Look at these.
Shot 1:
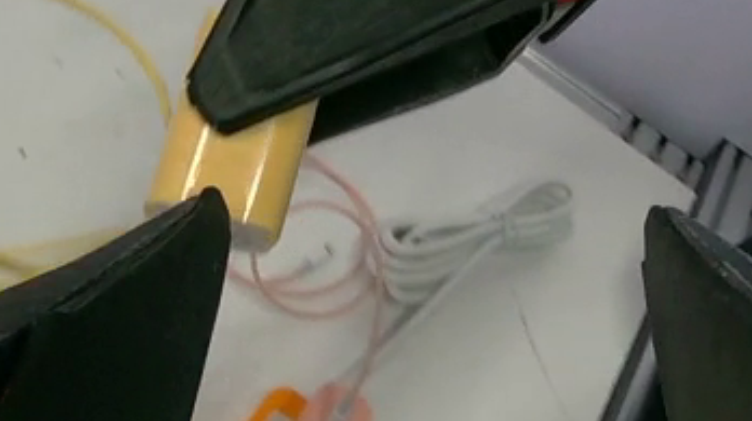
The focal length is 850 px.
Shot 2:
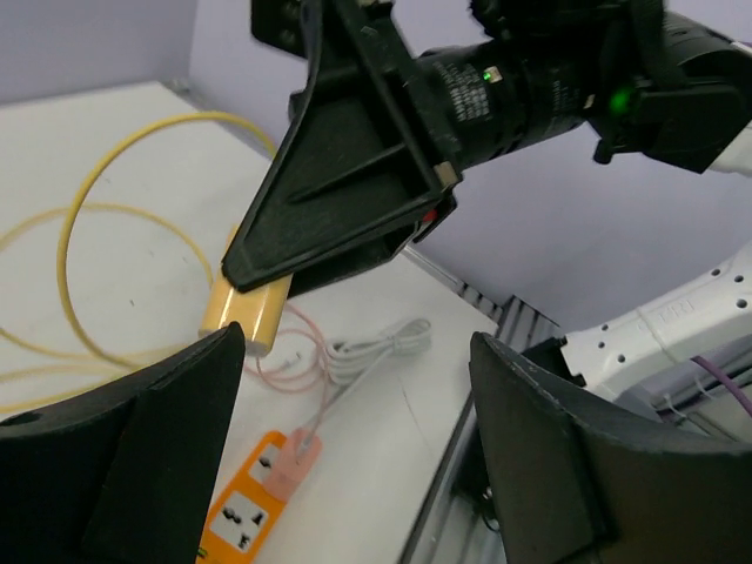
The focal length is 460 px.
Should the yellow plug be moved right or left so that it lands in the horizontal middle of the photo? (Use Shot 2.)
right
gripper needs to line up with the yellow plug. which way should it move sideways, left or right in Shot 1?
left
